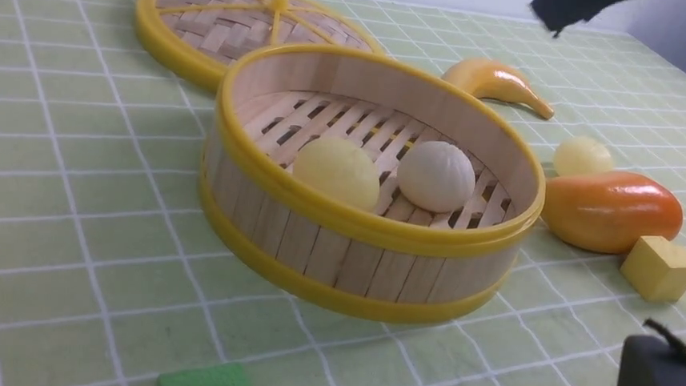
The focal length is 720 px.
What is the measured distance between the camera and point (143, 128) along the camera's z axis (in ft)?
1.613

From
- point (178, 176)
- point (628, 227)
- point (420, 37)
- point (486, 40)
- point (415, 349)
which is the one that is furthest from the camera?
point (486, 40)

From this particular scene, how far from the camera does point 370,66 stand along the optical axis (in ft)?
1.789

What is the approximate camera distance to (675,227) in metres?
0.522

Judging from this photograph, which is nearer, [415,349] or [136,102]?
[415,349]

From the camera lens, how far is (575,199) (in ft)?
1.676

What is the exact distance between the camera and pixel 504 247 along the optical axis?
1.362ft

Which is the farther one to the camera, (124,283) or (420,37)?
(420,37)

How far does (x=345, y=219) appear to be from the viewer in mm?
374

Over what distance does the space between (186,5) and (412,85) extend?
7.99 inches

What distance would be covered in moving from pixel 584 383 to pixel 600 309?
0.083 metres

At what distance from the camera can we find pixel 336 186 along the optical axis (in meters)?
0.411

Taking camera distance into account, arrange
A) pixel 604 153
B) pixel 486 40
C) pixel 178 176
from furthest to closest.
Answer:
pixel 486 40 > pixel 604 153 > pixel 178 176

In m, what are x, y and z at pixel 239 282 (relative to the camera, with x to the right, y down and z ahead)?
(-0.057, 0.049, 0.403)

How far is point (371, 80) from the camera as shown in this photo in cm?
55.0

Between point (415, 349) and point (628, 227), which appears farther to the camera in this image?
point (628, 227)

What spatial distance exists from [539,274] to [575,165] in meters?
0.131

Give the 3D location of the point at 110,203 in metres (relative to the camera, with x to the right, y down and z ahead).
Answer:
(-0.131, 0.006, 0.422)

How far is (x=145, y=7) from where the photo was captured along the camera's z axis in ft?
1.942

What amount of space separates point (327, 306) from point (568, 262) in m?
0.207

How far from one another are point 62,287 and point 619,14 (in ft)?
3.112

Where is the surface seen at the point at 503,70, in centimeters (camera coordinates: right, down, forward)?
(15.7, -12.0, 70.4)

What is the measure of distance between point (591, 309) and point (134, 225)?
0.300m
